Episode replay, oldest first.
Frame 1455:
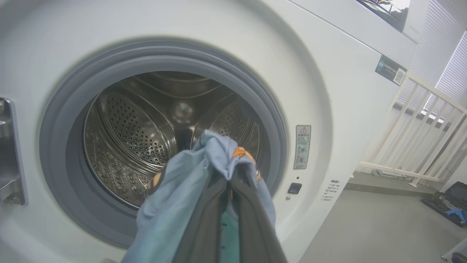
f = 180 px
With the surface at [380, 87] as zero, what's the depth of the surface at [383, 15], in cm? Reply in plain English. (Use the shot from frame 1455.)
Around -4 centimeters, I think.

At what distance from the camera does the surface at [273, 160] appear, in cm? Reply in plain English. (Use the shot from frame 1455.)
Looks like 27 centimeters.

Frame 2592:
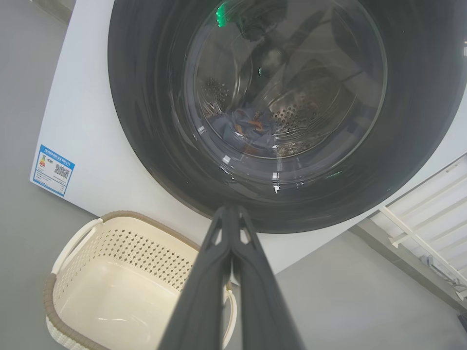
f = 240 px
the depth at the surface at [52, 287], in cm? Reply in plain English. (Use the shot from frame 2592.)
About 30 centimeters from the camera.

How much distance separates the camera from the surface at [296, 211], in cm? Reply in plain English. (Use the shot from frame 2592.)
41 centimeters.

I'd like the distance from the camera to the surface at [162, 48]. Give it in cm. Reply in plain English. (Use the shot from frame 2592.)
Somewhere near 30 centimeters.

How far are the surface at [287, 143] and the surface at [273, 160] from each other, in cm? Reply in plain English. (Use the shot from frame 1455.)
approx 3 centimeters

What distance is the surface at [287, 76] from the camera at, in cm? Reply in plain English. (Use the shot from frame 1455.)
Maybe 22 centimeters.

